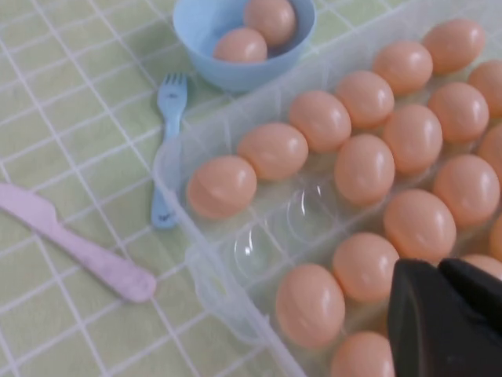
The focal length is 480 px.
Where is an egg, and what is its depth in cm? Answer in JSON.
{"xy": [309, 298], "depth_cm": 28.6}
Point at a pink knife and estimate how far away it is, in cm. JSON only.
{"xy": [128, 279], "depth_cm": 32.8}
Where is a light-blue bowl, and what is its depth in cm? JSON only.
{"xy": [202, 21], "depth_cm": 44.5}
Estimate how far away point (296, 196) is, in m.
0.366
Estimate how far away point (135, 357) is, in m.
0.310
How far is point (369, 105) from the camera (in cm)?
36.3
